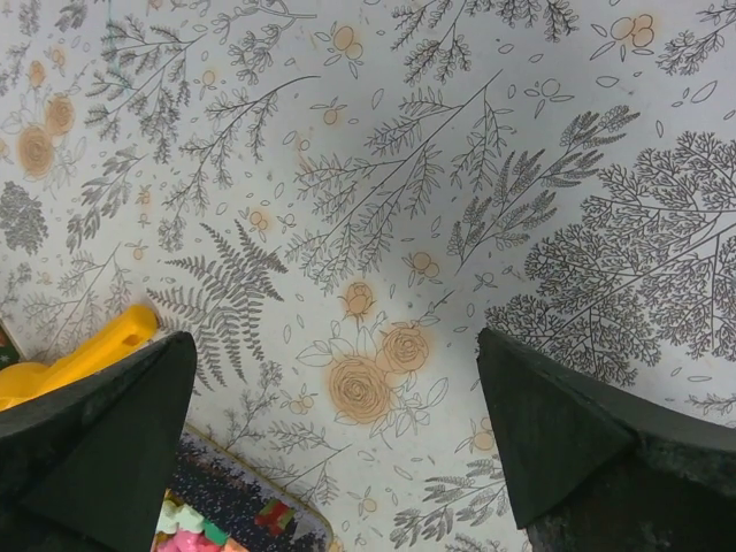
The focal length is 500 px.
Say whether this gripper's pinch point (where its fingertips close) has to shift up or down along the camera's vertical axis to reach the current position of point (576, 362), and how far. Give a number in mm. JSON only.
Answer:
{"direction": "down", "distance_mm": 24}

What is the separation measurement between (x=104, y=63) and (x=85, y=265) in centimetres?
14.9

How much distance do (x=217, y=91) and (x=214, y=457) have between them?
0.246 m

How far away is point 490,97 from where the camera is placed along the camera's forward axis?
0.254 meters

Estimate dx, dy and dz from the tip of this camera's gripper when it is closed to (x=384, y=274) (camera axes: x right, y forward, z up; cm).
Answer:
(1.9, 13.9, 2.1)

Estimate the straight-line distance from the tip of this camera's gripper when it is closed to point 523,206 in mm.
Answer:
150

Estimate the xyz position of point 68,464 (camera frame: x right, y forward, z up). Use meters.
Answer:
(-0.049, 0.078, -0.031)

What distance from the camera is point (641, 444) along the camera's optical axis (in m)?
0.072

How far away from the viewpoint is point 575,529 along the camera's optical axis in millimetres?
90

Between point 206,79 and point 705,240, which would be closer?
point 705,240

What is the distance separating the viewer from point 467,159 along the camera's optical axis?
26.2 centimetres

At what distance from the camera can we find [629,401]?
0.307 feet

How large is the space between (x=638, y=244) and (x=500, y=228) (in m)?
0.063

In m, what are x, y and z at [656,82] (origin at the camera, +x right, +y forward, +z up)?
(0.128, 0.229, 0.086)

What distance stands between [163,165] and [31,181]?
140mm

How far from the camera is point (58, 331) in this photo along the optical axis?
396mm

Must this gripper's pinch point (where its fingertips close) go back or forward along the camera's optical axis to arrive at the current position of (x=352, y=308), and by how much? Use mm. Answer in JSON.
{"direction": "forward", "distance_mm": 149}

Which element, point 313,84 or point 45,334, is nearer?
point 313,84

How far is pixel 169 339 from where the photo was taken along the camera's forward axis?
0.129 m

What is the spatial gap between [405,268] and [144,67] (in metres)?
0.224

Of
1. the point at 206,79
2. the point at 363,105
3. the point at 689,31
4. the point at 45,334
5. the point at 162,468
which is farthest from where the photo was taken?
the point at 45,334

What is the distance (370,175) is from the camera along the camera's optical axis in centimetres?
28.2

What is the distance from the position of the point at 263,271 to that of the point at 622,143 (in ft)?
0.687

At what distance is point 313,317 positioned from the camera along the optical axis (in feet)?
1.012

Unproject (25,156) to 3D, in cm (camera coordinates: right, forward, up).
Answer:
(-27.4, 38.0, 9.5)

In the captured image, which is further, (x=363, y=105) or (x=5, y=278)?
(x=5, y=278)

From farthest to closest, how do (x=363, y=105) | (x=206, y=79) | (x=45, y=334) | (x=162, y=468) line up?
(x=45, y=334)
(x=206, y=79)
(x=363, y=105)
(x=162, y=468)
